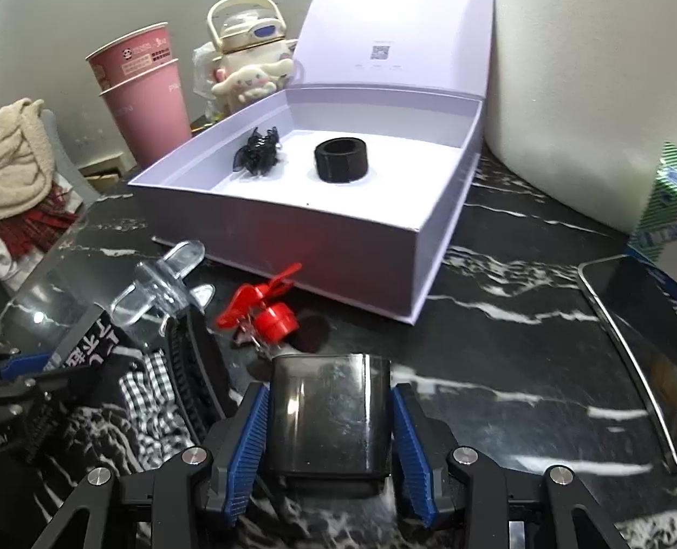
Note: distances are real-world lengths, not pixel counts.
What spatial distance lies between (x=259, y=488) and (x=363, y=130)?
0.34 m

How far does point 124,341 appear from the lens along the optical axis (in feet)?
0.59

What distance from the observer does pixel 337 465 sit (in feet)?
0.30

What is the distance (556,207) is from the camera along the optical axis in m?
0.23

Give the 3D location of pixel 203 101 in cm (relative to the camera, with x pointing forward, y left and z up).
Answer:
(63.6, 29.8, 39.7)

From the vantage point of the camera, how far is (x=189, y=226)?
21.0cm

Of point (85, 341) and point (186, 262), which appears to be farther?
point (186, 262)

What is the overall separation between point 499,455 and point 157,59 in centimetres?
37.6

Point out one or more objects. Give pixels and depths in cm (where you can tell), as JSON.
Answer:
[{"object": "open lilac box", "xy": [314, 204]}, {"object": "black ring", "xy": [341, 160]}, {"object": "dark phone", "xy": [662, 356]}, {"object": "smoky translucent square container", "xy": [328, 415], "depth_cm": 10.0}, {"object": "plush kettle toy", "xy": [250, 59], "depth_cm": 32.0}, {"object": "big white foam block", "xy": [607, 69]}]

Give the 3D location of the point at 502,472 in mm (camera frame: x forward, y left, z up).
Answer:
(63, -40, -47)

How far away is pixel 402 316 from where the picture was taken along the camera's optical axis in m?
0.17

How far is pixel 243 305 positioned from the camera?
15.0 cm

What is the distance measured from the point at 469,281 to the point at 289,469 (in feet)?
0.47

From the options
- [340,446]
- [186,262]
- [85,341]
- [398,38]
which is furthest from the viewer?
[398,38]

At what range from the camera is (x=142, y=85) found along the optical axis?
0.746 feet

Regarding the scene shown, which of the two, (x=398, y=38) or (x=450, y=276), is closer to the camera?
(x=450, y=276)

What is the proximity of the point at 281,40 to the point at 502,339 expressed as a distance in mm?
395

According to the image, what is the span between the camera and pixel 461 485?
64 millimetres
